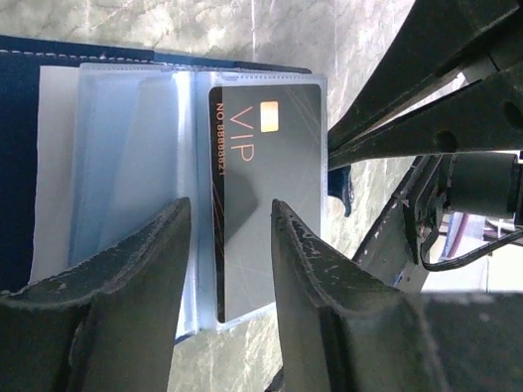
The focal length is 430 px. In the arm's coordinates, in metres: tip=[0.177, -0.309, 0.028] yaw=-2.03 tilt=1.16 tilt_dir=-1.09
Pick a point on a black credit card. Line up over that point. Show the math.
Black credit card: at (268, 164)
Going straight down, the gripper lands at: (226, 206)
Gap right in the image ≈ 0.019 m
Gap up in the image ≈ 0.014 m
Image right, in the arm's axes = (cos(yaw), sin(yaw)) = (cos(-2.03), sin(-2.03)) = (-0.443, -0.896)
Image up, in the arm's axes = (-sin(yaw), cos(yaw)) = (0.896, -0.443)
Move = gap right × image right + gap up × image up = 0.019 × (-0.443, -0.896) + 0.014 × (0.896, -0.443) = (0.004, -0.023) m
Goal = tip + move = (0.177, -0.309) + (0.004, -0.023) = (0.181, -0.332) m
Distance to move = √(0.004² + (-0.023)²) = 0.023 m
Lined up before moving (within 0.02 m)? 0.023 ≥ 0.02, so no
